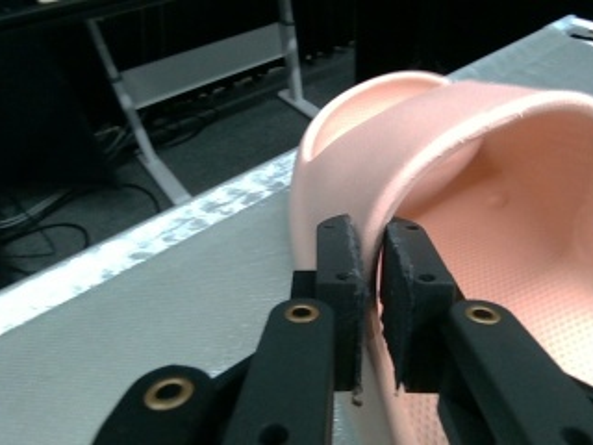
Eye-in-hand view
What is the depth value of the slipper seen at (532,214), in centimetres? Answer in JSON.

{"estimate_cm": 17.2}

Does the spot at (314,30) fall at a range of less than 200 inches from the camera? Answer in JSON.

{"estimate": true}

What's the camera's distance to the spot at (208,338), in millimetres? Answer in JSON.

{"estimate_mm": 165}

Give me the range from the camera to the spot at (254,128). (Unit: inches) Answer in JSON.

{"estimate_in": 77.6}

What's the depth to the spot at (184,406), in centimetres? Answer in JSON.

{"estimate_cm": 5.4}

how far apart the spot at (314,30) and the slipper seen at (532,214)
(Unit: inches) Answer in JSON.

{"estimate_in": 92.3}

